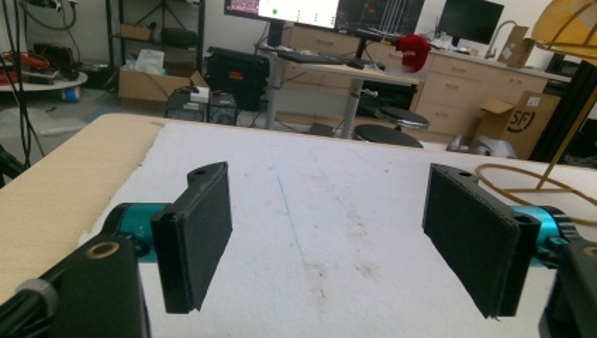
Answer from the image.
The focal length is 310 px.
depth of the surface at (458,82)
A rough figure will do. Approximately 114 inches
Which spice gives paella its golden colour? Saffron
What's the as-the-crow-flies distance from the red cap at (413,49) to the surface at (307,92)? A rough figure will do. Approximately 27 inches
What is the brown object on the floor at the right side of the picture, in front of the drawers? A cardboard box
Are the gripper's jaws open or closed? The gripper's jaws are wide open.
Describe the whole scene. A gripper with two black jaws is held over a table with a scuffed white surface. Behind it is a cluttered lab or workshop with monitors, wooden drawers, stools and cardboard boxes. A yellow item on a thin wire frame stands at the right.
